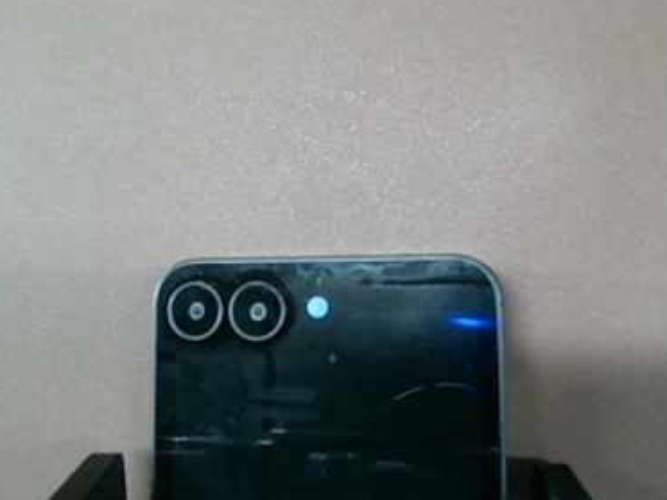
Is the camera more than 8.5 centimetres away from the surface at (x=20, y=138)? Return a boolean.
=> true
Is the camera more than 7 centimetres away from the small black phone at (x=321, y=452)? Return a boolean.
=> true
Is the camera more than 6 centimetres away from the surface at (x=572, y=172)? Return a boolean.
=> true
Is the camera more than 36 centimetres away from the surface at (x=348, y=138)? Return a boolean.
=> false
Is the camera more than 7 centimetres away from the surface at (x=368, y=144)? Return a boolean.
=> true
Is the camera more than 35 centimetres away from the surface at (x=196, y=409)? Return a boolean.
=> false
